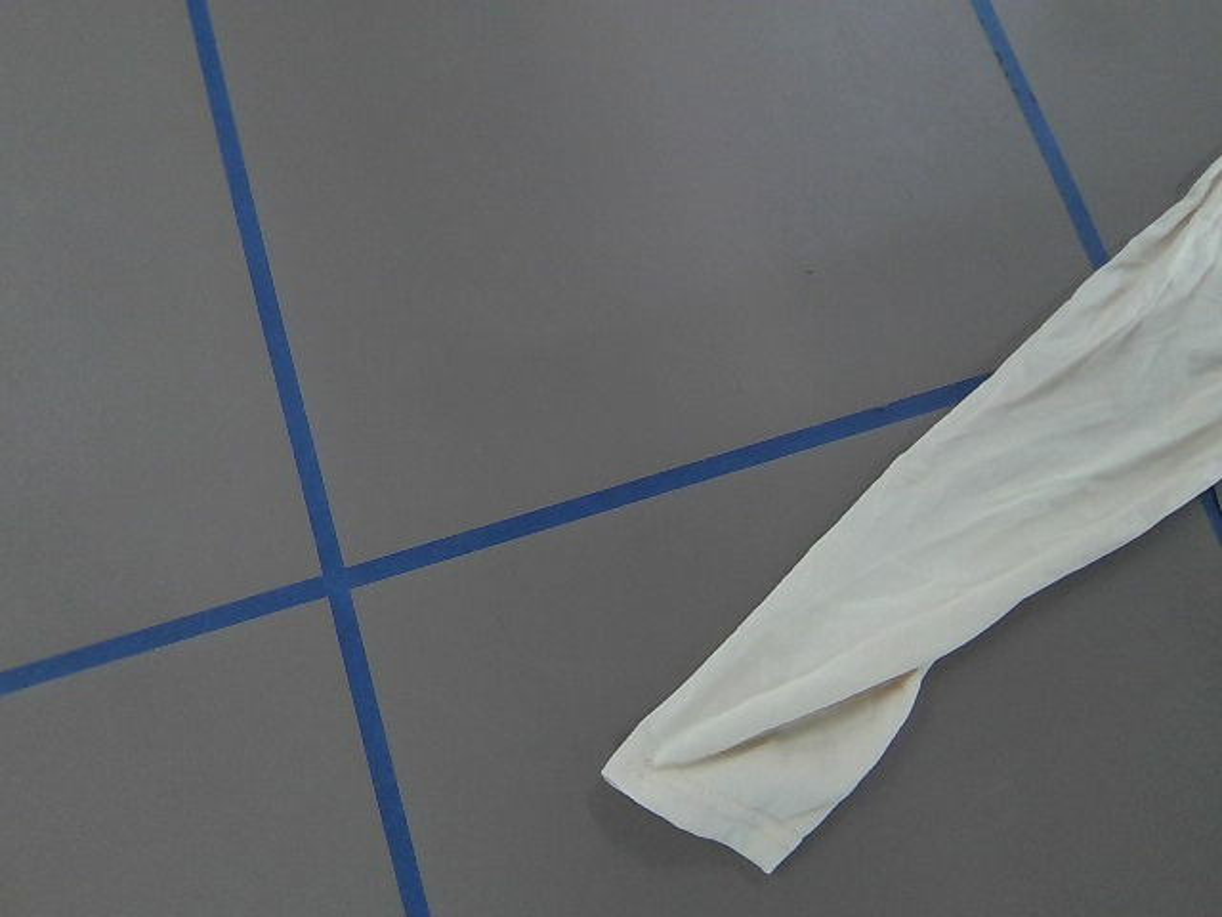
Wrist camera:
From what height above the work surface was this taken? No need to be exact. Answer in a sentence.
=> It's 403 millimeters up.
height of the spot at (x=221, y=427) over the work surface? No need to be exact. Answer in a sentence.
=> It's 0 millimeters up.
